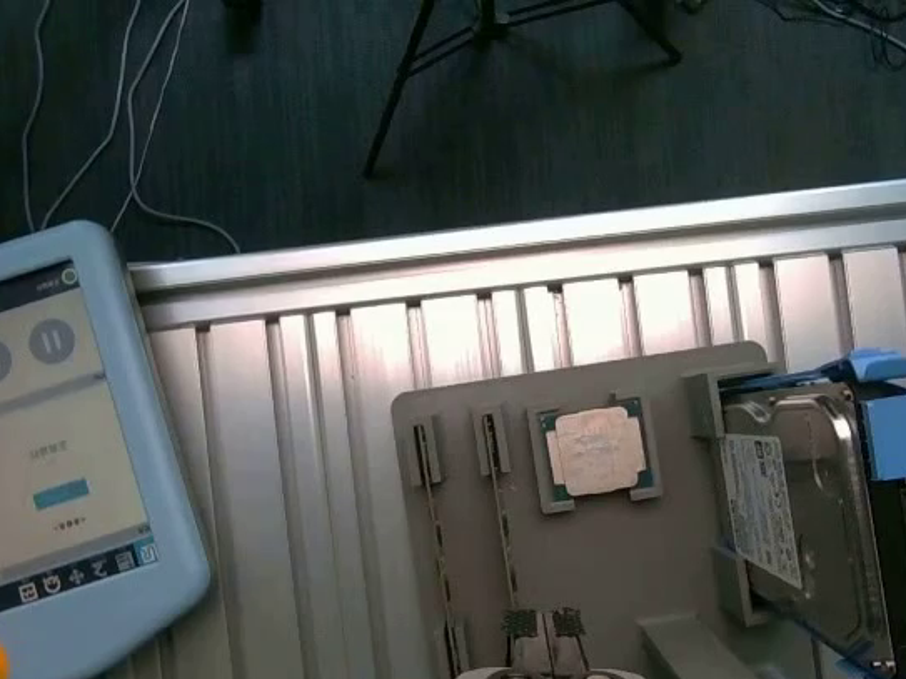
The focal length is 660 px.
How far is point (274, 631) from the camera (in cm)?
36.2
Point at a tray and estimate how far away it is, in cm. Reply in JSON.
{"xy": [636, 568], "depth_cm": 35.5}
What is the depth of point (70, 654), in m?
0.325
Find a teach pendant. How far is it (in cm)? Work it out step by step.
Location: (49, 482)
Edges: (88, 222), (88, 678)
Apparent span = 678 - 222 = 456 px
Actual span ≈ 23.3 cm
Distance = focal length · actual span / apparent span = 660 · 23.3 / 456 = 33.7 cm
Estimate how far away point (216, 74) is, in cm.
121.9
